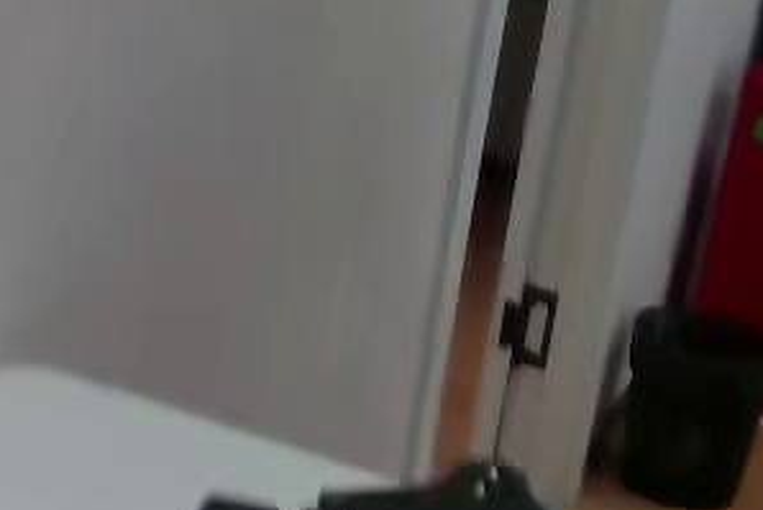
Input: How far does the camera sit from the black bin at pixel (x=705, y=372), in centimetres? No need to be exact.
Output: 223cm.
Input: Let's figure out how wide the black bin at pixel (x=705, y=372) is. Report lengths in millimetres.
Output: I'd say 182mm.
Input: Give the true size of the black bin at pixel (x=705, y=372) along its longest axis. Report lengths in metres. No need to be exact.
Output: 0.30m end to end.
